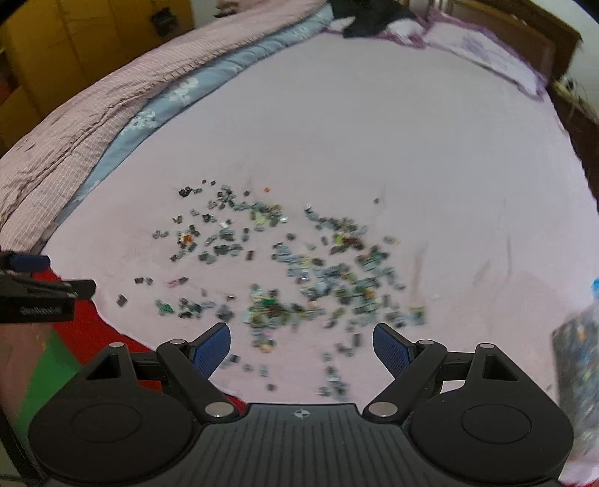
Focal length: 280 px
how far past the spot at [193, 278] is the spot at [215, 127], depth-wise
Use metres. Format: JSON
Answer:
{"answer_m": 0.211}
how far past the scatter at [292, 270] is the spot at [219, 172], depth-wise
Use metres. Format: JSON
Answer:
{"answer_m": 0.112}
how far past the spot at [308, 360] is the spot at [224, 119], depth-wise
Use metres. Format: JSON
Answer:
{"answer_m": 0.289}
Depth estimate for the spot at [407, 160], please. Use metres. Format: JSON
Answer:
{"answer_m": 0.520}
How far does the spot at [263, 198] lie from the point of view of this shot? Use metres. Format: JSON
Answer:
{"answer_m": 0.465}
